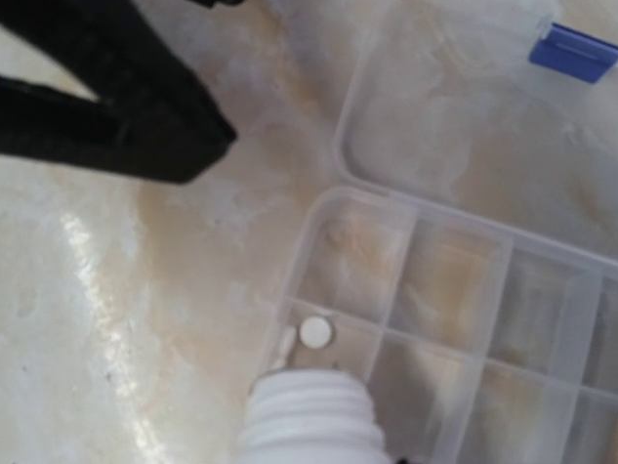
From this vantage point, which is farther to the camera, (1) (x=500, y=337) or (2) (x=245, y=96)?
(2) (x=245, y=96)

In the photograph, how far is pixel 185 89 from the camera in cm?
7.0

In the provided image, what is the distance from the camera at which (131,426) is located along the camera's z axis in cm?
13.0

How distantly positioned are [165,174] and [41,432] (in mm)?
99

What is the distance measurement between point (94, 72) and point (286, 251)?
88 millimetres

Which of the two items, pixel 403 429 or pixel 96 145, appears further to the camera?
pixel 403 429

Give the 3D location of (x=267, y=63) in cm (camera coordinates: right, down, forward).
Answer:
(-1.4, -5.5, 15.7)

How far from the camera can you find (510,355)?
13.1cm

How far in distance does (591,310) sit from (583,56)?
0.08 metres

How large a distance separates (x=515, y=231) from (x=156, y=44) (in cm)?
11.4

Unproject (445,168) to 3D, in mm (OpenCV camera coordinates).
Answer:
(41, -19, 146)

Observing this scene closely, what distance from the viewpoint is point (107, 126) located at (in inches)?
2.99

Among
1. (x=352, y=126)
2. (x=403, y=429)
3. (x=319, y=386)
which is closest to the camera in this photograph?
(x=319, y=386)

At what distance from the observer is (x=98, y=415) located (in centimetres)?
13.1

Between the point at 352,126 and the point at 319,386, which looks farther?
the point at 352,126

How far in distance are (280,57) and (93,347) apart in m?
0.11

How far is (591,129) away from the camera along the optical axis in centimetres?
14.8

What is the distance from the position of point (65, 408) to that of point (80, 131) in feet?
0.31

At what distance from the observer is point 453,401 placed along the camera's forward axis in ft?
0.42

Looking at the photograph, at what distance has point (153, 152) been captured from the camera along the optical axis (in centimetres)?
7.7

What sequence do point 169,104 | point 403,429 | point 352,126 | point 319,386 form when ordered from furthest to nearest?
point 352,126 → point 403,429 → point 319,386 → point 169,104

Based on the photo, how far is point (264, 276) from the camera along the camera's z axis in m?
0.14

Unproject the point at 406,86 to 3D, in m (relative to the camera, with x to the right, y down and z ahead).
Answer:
(0.031, -0.046, 0.153)
